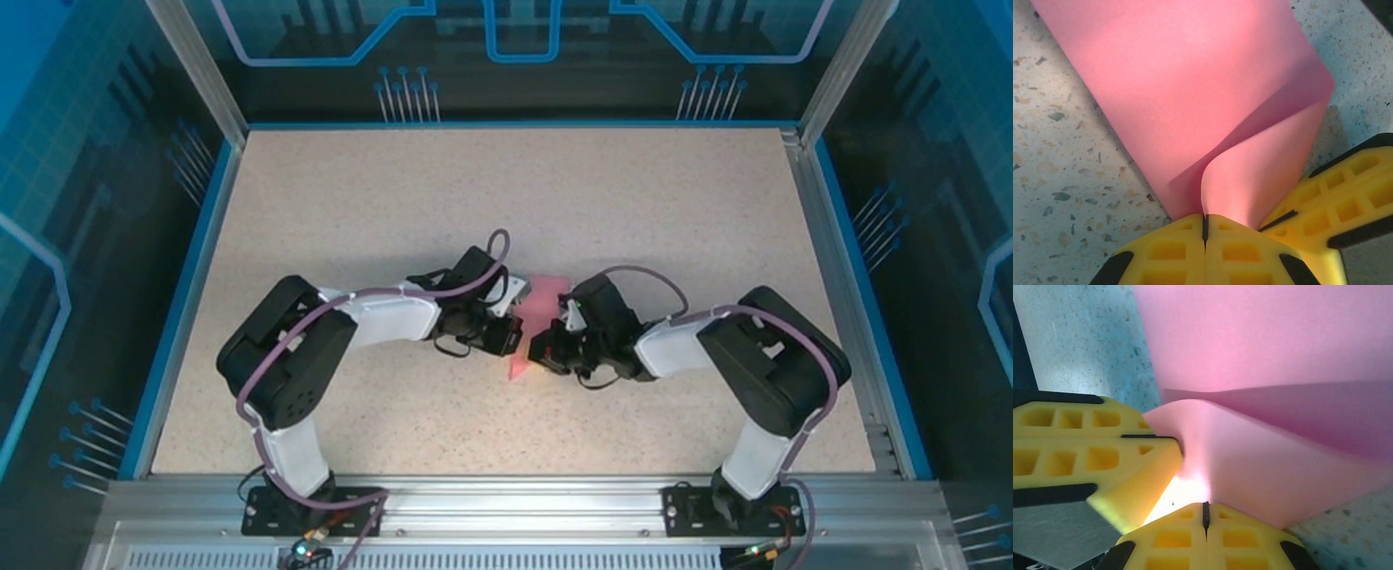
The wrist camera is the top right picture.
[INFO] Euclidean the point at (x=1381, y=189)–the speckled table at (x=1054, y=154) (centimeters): 10.8
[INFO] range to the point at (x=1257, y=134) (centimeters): 10.0
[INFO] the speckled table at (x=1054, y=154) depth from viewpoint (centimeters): 7.5
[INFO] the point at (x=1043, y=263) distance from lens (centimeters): 7.6
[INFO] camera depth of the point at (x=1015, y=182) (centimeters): 7.2
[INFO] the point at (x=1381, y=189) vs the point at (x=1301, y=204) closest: point at (x=1381, y=189)
